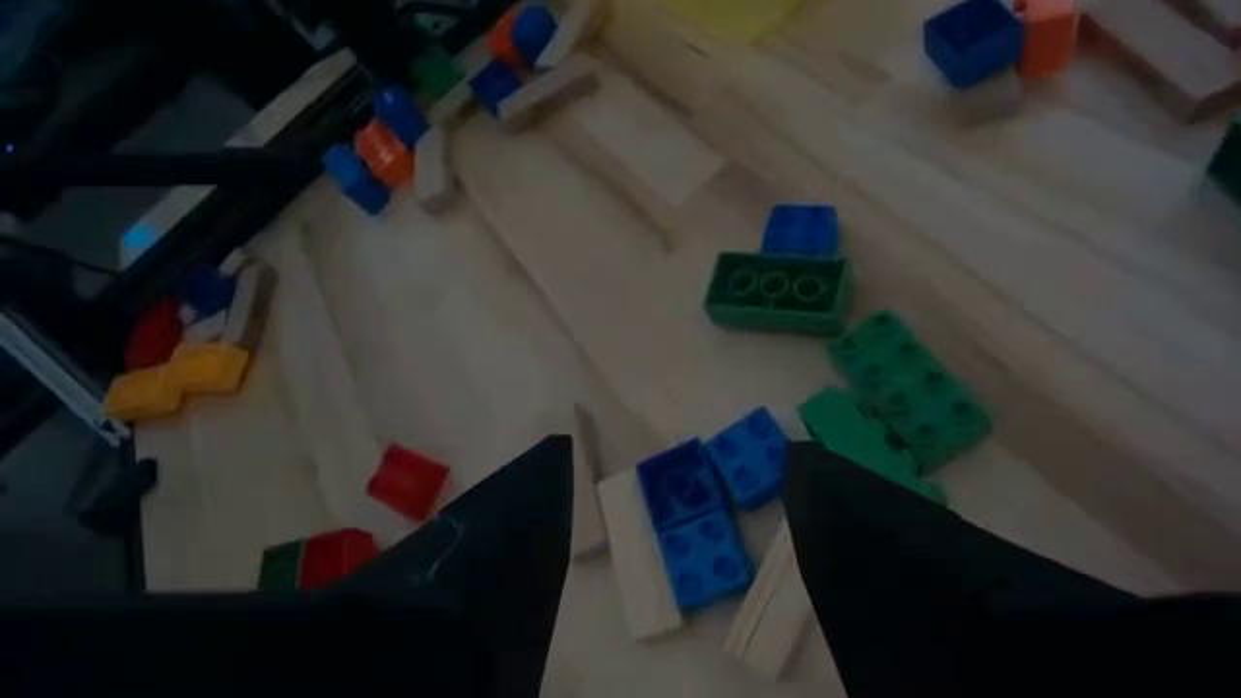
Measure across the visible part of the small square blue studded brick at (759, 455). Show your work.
Physical size ≈ 3.1 cm
Opposite edges: (724, 480), (785, 439)
Size in the image = √((785 - 724)² + (480 - 439)²) = 73 px
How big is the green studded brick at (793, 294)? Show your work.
Physical size ≈ 6.6 cm
Opposite edges: (707, 288), (848, 299)
Size in the image = √((848 - 707)² + (299 - 288)²) = 141 px
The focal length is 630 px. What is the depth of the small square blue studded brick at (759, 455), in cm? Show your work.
Distance from the camera = focal length × physical size / size in the image = 630 × 3.1 / 73 = 26.8 cm
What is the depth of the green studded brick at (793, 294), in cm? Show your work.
Distance from the camera = focal length × physical size / size in the image = 630 × 6.6 / 141 = 29.5 cm
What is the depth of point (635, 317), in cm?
35.2
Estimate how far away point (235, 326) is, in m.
0.480
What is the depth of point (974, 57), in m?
0.296
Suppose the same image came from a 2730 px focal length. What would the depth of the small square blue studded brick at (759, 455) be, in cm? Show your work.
Distance from the camera = focal length × physical size / size in the image = 2730 × 3.1 / 73 = 115.9 cm
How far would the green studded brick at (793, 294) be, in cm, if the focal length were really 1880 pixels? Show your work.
Distance from the camera = focal length × physical size / size in the image = 1880 × 6.6 / 141 = 88.0 cm
